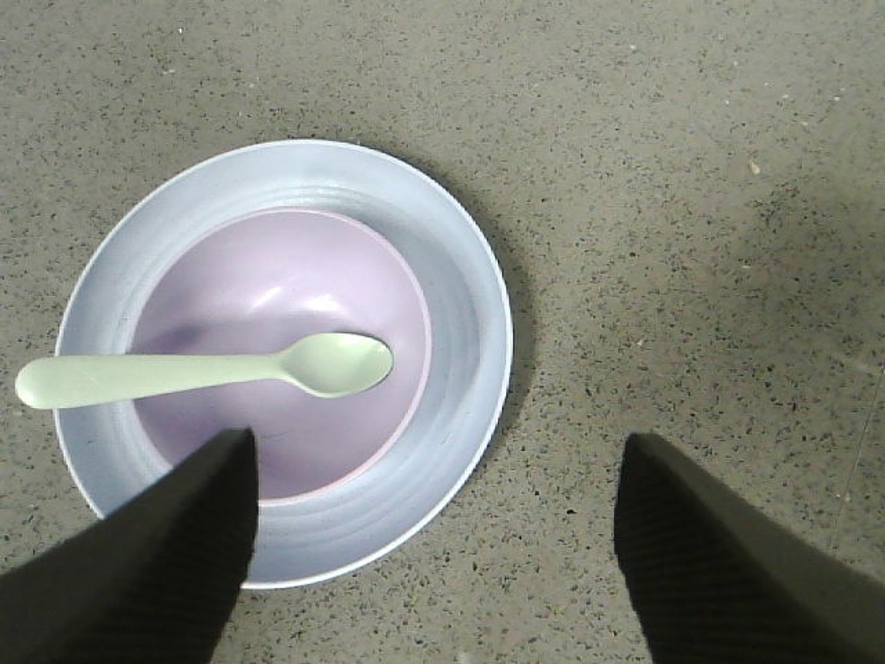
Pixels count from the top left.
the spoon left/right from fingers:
5.2 centimeters left
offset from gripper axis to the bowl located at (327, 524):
5.2 centimeters left, 13.7 centimeters down
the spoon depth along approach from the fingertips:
20.1 centimeters
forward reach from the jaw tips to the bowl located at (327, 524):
15.9 centimeters
